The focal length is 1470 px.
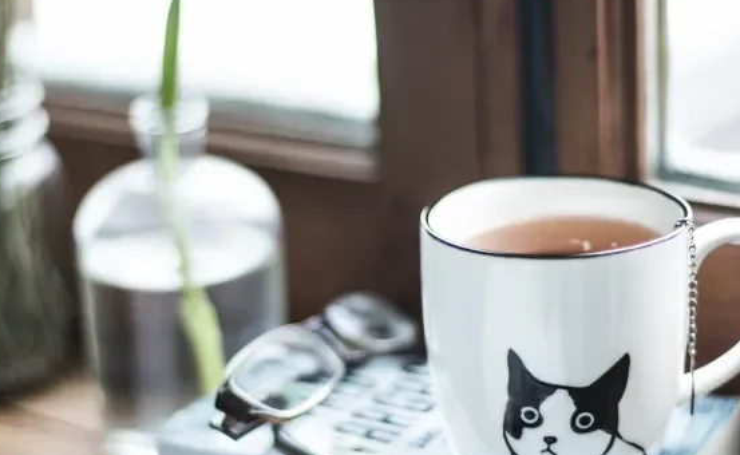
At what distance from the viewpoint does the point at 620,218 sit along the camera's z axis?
658 mm

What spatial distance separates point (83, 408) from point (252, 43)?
246 millimetres

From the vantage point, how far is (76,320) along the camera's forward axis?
97 cm

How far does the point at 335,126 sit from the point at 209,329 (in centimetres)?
16

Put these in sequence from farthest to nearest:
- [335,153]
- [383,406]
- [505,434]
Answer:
[335,153] > [383,406] > [505,434]

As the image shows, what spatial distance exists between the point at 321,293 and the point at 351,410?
195mm

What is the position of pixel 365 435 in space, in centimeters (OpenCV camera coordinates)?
(0, 10, 68)

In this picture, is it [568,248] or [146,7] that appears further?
[146,7]

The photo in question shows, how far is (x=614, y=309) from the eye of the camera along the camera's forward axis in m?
0.58

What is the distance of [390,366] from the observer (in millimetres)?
760

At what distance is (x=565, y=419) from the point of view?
0.59m

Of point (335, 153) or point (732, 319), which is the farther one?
point (335, 153)

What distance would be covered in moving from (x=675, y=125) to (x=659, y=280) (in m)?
0.18

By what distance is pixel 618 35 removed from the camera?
0.73m

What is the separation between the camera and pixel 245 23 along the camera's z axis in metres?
0.91

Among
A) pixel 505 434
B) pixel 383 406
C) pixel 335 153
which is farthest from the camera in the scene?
pixel 335 153

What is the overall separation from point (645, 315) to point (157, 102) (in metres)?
0.34

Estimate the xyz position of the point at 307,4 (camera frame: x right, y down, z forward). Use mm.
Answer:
(-38, -133, 879)

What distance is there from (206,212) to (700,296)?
0.27 metres

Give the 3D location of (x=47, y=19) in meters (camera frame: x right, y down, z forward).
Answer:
(-0.22, -0.14, 1.01)

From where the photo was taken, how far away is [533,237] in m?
0.66

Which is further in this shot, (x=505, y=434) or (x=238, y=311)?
(x=238, y=311)

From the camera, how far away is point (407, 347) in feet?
2.54
